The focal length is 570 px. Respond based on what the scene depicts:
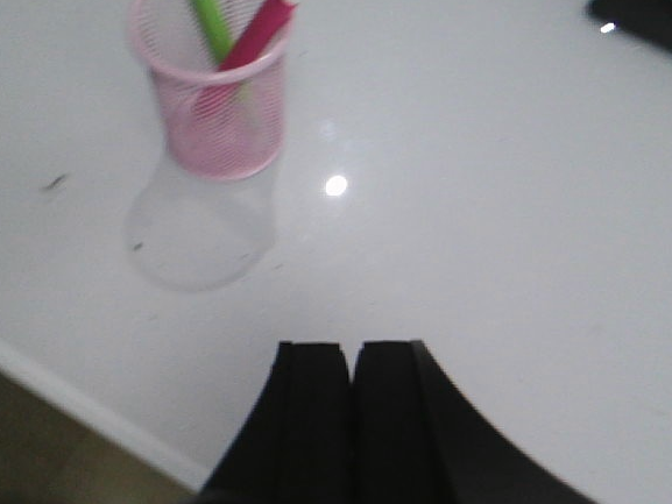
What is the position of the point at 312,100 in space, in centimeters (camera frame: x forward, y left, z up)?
(42.3, 1.7, 11.2)

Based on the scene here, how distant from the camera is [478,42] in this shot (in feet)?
1.51

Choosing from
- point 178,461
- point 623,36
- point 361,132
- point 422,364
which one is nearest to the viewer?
point 422,364

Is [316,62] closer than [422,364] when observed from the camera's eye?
No

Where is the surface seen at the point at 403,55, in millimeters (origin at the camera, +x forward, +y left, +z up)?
(448, -53, 155)

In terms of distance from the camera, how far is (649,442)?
1.067 feet

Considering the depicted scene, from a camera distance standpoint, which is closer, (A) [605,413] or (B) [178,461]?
(B) [178,461]

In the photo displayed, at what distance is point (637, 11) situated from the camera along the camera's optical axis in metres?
0.48

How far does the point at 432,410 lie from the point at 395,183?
31.2 centimetres

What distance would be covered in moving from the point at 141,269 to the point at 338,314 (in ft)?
0.41

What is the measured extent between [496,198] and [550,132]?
76 mm

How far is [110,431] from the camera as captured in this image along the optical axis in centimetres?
31.4

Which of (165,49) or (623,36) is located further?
(623,36)

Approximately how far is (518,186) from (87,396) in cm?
30.2

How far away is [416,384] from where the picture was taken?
0.336ft

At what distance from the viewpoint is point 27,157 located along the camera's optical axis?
387 mm

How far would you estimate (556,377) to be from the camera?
1.113 ft

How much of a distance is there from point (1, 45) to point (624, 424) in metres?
0.49

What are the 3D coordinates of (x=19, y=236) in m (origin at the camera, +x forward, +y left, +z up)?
(0.361, 0.197, 0.010)

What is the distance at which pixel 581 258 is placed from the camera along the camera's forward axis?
37.6 cm

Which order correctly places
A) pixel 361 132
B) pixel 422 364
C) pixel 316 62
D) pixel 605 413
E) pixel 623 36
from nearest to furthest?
pixel 422 364 → pixel 605 413 → pixel 361 132 → pixel 316 62 → pixel 623 36

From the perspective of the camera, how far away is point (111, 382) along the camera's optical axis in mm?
325

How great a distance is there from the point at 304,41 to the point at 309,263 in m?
0.19
